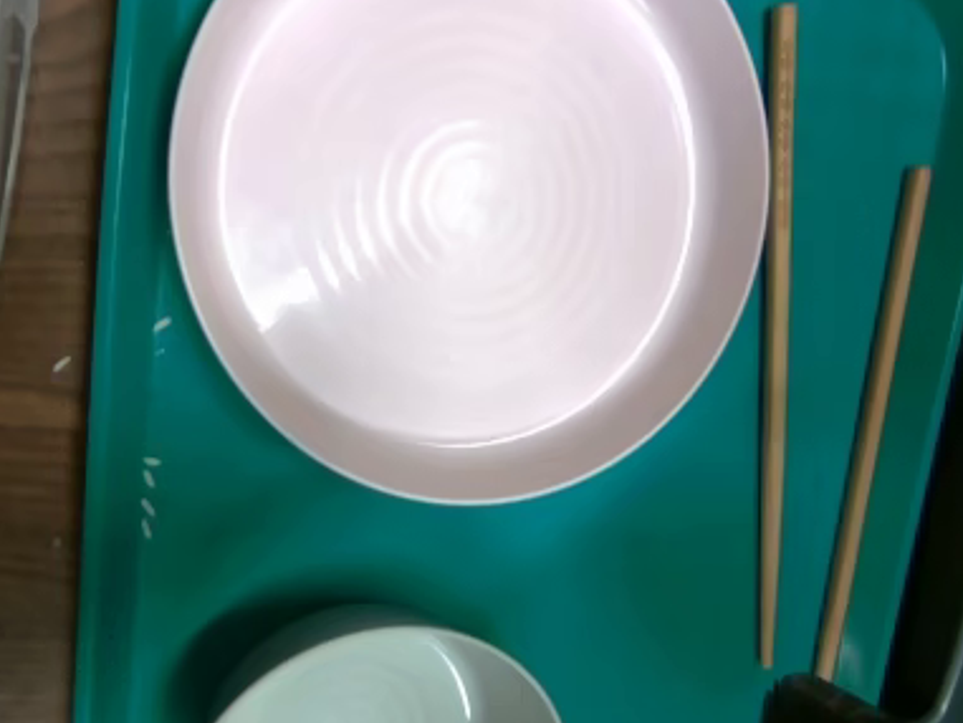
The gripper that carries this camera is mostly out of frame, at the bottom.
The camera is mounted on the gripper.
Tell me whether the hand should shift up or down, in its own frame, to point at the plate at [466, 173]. It's up.
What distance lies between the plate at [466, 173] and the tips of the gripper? It's 7.7 in.
